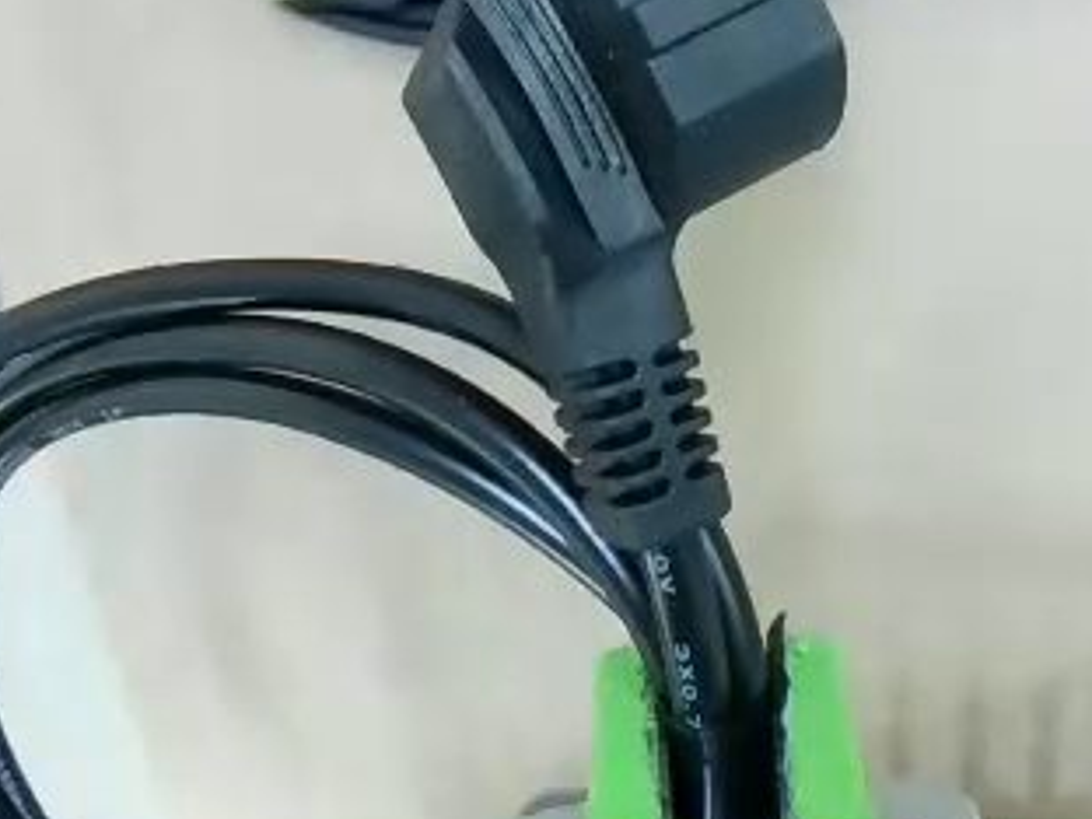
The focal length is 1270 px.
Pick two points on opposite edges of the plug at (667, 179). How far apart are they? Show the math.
True size: about 3.8 cm
Opposite edges: (490, 259), (841, 102)
Apparent size = sqrt((841 - 490)^2 + (259 - 102)^2) = 385 px
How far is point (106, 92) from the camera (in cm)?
26.8
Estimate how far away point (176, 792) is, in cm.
36.6
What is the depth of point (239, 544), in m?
0.314
